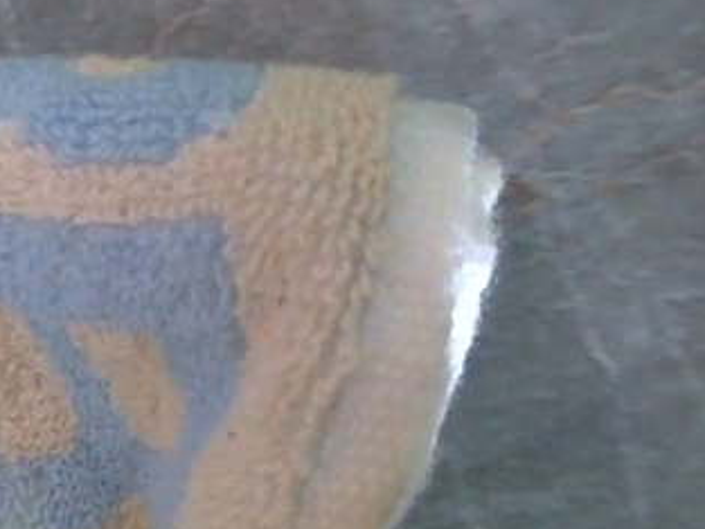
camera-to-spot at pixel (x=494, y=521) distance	9.7 cm
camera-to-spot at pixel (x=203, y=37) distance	9.3 cm
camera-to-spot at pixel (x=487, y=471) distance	9.6 cm
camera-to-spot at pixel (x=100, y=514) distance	8.5 cm
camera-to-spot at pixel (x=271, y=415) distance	7.0 cm
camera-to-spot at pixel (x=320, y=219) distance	7.2 cm
